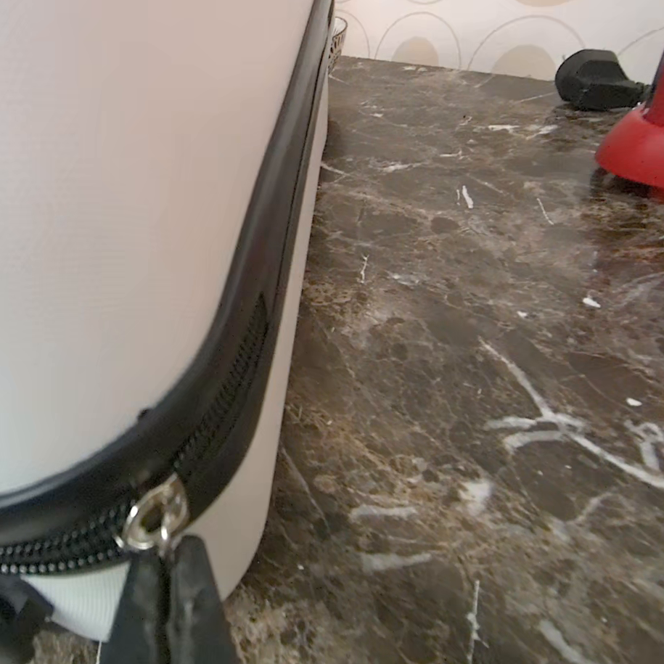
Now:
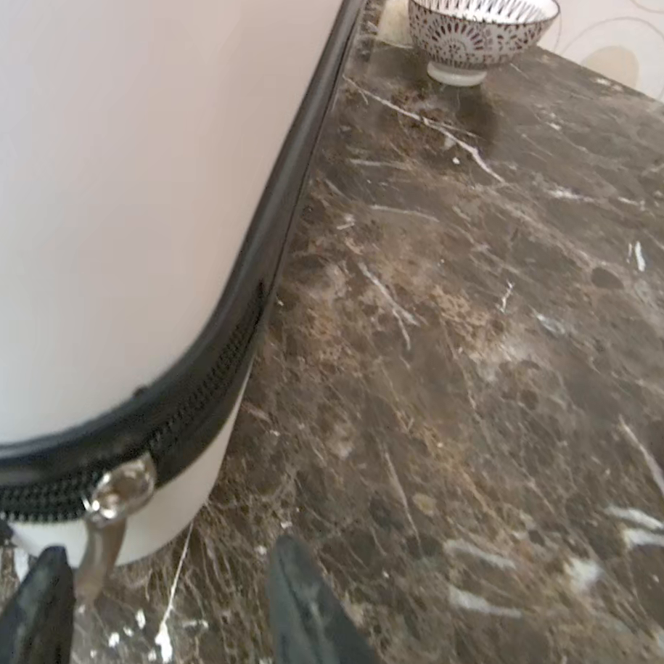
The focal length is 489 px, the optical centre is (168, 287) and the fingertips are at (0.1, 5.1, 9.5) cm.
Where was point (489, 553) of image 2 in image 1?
[391, 507]
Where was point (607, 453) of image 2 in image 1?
[475, 375]
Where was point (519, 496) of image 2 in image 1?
[408, 443]
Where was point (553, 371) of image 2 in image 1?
[415, 320]
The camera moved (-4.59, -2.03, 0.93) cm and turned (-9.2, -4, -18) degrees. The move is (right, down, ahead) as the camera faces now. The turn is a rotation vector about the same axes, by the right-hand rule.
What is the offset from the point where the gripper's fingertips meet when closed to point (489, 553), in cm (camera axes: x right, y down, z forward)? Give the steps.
In image 1: (391, 507)
Lens distortion: small
Corrected for the turn = (391, 507) rotated by (9.2, 4, 18) degrees = (351, 484)
Shift in x = 351 - 489 = -138 px
Pixels from centre = 351 - 168 = 183 px
Depth = (focal length * move right - pixels from centre * move ahead) / shift = (489 * (-4.59) - 183 * 0.93) / (-138) = (-2244.51 - 170.19) / (-138) = -2414.7 / (-138) = 17.5 cm
Right of the camera ~ 11.5 cm
Down from the camera ~ 8.9 cm
Offset = (right, down, depth) - fingertips = (11.5, 8.9, 17.5) - (0.1, 5.1, 9.5) = (11.4, 3.8, 8.0) cm
If I closed now, would that point be between the fingertips? no
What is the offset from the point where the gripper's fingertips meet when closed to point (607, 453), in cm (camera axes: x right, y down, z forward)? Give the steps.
In image 1: (475, 375)
Lens distortion: small
Corrected for the turn = (475, 375) rotated by (9.2, 4, 18) degrees = (482, 395)
Shift in x = 482 - 607 = -125 px
Pixels from centre = 482 - 168 = 314 px
Depth = (focal length * move right - pixels from centre * move ahead) / shift = (489 * (-4.59) - 314 * 0.93) / (-125) = (-2244.51 - 292.02) / (-125) = -2536.53 / (-125) = 20.3 cm
Right of the camera ~ 18.3 cm
Down from the camera ~ 6.4 cm
Offset = (right, down, depth) - fingertips = (18.3, 6.4, 20.3) - (0.1, 5.1, 9.5) = (18.2, 1.3, 10.8) cm
If I closed now, would that point be between the fingertips? no
